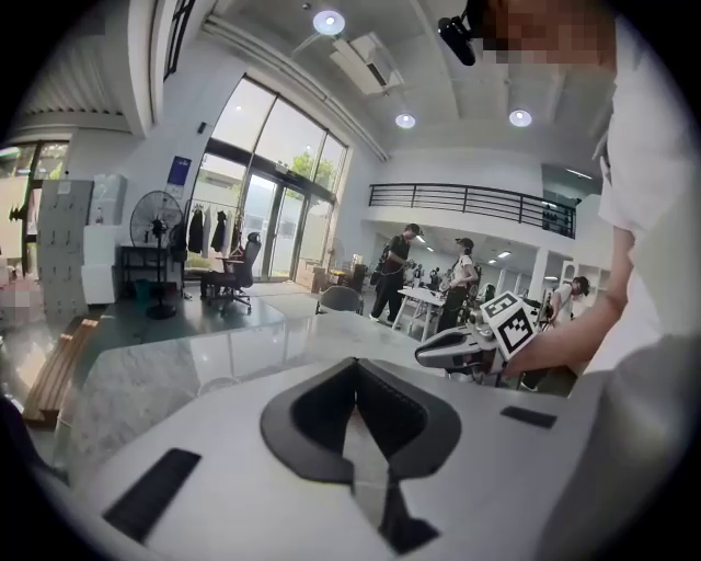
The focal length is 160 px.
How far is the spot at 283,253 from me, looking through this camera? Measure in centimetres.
That's 377.7 cm.

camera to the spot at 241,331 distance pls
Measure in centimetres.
53.7 cm from the camera.

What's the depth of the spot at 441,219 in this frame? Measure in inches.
Around 153.7 in.

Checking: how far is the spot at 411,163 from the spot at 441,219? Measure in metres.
That's roughly 2.067 m.

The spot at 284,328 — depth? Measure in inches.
Roughly 25.8 in from the viewpoint.

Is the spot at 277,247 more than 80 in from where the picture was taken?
Yep.

